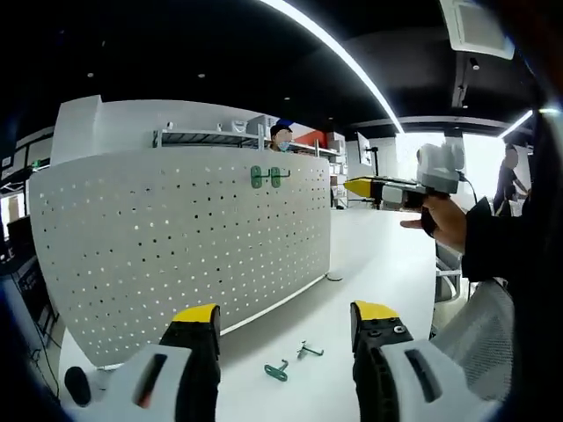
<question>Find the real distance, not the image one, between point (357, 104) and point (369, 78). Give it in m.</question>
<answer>1.69</answer>
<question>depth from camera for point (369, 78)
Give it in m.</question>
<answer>1.96</answer>
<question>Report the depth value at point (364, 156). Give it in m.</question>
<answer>1.98</answer>
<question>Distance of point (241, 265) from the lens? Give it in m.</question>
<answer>0.36</answer>
